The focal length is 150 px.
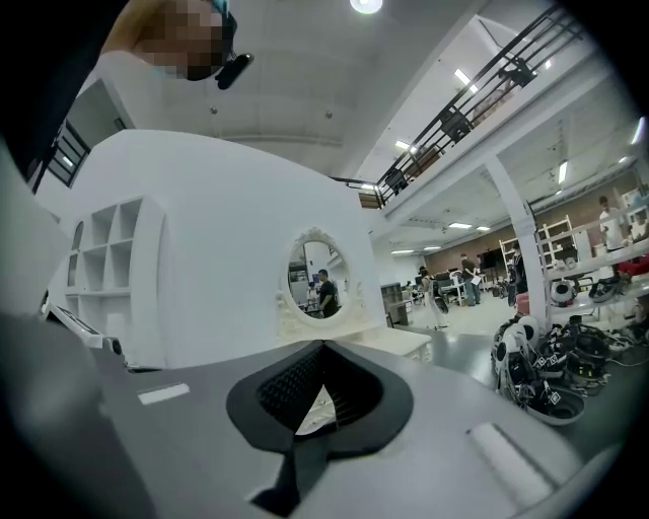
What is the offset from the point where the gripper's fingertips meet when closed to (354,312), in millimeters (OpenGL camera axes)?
(224, -312, -958)

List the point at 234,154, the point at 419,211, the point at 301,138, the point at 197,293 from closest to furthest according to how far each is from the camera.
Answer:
1. the point at 197,293
2. the point at 234,154
3. the point at 419,211
4. the point at 301,138

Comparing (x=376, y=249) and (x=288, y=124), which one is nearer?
(x=288, y=124)

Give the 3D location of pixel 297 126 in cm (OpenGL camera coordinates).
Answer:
(-71.5, 365.9, -329.3)

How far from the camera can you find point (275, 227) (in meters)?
1.05

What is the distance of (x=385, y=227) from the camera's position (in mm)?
3482

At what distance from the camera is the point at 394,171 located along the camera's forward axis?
10.209 feet

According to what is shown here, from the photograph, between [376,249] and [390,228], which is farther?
[376,249]

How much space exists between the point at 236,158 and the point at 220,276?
1020 millimetres

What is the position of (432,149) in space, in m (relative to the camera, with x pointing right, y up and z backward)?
(1.993, 2.080, -2.097)

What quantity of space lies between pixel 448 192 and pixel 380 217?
1497 millimetres

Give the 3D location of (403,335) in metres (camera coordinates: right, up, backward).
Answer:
(0.518, -0.479, -0.889)

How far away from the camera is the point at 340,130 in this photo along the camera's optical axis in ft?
11.65

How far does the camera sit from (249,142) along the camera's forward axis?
3447 mm

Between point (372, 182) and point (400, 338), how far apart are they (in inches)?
149.04

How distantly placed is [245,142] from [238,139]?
8.66 inches

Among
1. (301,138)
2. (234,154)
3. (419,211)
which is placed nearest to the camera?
(234,154)

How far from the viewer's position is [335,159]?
453.7 centimetres

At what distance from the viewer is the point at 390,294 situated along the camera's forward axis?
12.803ft

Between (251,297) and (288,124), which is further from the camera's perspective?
(288,124)

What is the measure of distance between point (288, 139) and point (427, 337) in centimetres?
515.8

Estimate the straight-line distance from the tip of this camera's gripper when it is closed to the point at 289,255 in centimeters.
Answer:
95.9

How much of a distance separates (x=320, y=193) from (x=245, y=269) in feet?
2.81

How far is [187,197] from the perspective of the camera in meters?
0.88

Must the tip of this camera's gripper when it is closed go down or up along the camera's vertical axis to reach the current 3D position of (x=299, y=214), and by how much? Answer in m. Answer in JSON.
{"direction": "up", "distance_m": 0.418}

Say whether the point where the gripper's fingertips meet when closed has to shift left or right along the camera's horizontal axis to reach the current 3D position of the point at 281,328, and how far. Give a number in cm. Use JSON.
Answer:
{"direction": "left", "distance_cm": 26.6}

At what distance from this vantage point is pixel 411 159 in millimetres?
2647
